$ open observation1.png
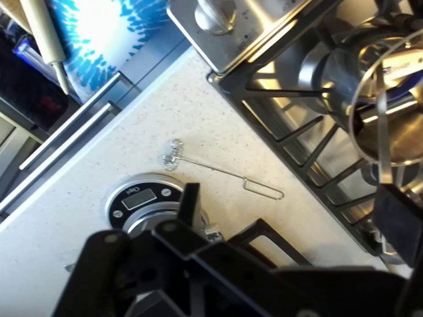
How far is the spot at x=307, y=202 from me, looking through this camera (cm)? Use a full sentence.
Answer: From where the picture was taken, the spot at x=307, y=202 is about 61.8cm away.
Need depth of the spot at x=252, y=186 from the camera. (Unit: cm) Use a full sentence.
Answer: The spot at x=252, y=186 is at a depth of 57.7cm.
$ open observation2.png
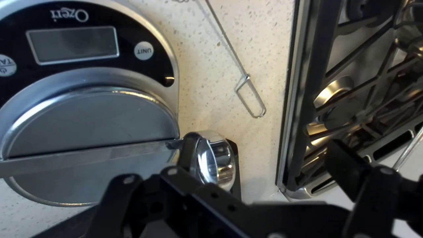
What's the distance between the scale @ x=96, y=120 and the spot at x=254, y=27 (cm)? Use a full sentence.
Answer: As the crow flies, the scale @ x=96, y=120 to the spot at x=254, y=27 is 17.9cm.
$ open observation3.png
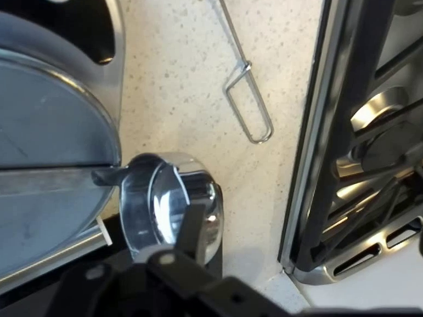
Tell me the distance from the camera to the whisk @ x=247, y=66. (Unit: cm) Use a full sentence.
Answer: Relative to the camera, the whisk @ x=247, y=66 sits at a depth of 27.4cm.
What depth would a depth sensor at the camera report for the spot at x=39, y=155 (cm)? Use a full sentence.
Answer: From the viewpoint of this photo, the spot at x=39, y=155 is 19.3cm away.
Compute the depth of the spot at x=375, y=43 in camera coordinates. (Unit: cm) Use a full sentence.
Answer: The camera sees the spot at x=375, y=43 at a depth of 27.4cm.
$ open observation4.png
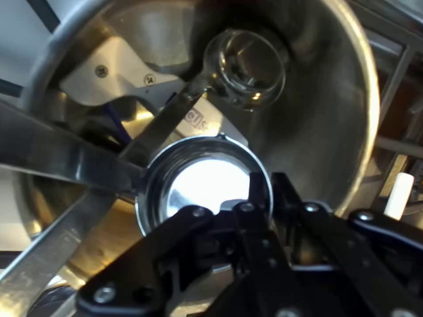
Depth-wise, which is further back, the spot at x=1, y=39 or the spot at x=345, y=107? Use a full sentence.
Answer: Given the spot at x=1, y=39 and the spot at x=345, y=107, the farther one from the lens is the spot at x=1, y=39.
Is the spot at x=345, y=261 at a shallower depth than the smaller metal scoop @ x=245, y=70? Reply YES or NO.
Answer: YES
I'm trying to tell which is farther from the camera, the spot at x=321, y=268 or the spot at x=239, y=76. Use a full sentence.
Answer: Between the spot at x=321, y=268 and the spot at x=239, y=76, the object deeper in the scene is the spot at x=239, y=76.
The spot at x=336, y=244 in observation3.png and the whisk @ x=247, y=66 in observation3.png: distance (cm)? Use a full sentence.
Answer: distance from the spot at x=336, y=244 in observation3.png to the whisk @ x=247, y=66 in observation3.png is roughly 33.3cm
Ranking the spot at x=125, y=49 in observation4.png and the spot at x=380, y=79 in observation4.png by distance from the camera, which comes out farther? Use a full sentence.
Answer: Of the spot at x=125, y=49 in observation4.png and the spot at x=380, y=79 in observation4.png, the one sitting further away is the spot at x=380, y=79 in observation4.png.
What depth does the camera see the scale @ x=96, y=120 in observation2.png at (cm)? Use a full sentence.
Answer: The range from the camera to the scale @ x=96, y=120 in observation2.png is 18.9cm.
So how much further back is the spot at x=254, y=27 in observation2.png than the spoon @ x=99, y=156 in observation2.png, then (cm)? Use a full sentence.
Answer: The range offset of the spot at x=254, y=27 in observation2.png beyond the spoon @ x=99, y=156 in observation2.png is 4.6cm.
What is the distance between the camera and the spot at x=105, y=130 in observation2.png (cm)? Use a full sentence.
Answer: From the look of it, the spot at x=105, y=130 in observation2.png is 19.9cm from the camera.
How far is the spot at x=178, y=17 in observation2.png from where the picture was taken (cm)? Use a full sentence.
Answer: The spot at x=178, y=17 in observation2.png has a depth from the camera of 20.9cm.
